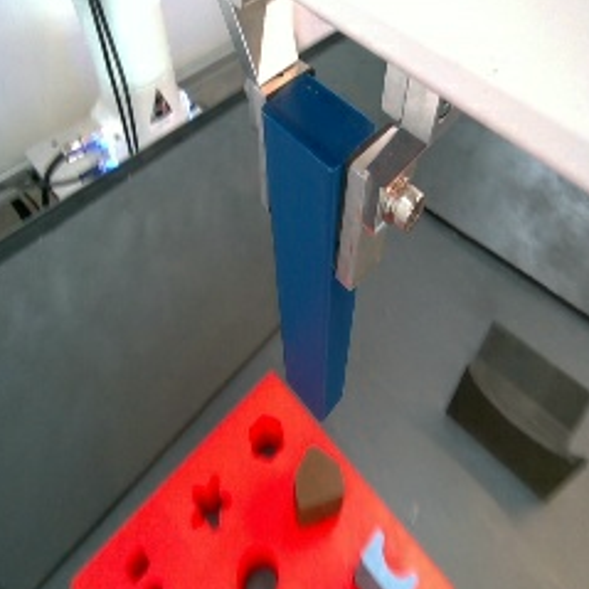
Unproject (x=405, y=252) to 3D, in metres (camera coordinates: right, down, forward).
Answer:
(0.169, -0.048, 0.589)

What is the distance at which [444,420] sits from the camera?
45.0 centimetres

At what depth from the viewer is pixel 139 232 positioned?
1.368 feet

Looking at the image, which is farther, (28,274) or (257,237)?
(257,237)

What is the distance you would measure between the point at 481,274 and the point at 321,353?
464 millimetres

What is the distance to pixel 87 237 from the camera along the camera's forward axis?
0.389 meters

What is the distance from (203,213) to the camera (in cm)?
45.7

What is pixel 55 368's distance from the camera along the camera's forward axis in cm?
37.1

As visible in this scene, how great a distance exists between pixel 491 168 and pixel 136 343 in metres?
0.531

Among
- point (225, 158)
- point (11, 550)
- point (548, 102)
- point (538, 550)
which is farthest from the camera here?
point (225, 158)

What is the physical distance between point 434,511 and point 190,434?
273 mm

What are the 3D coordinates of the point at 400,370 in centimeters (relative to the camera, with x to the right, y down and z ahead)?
(13.3, 7.2, 48.4)

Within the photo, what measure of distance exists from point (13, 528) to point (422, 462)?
40.9 cm

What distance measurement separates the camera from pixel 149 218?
424mm

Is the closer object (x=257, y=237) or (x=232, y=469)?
(x=232, y=469)

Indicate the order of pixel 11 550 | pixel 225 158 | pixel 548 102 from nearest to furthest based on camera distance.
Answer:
1. pixel 548 102
2. pixel 11 550
3. pixel 225 158

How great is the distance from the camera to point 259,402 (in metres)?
0.405

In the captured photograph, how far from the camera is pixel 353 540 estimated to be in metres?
0.336

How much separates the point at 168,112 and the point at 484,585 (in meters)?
0.602

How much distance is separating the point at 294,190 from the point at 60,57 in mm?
906

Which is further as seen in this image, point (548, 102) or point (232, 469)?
point (232, 469)

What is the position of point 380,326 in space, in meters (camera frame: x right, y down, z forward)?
(0.116, 0.032, 0.519)

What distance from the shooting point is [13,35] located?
0.744 m
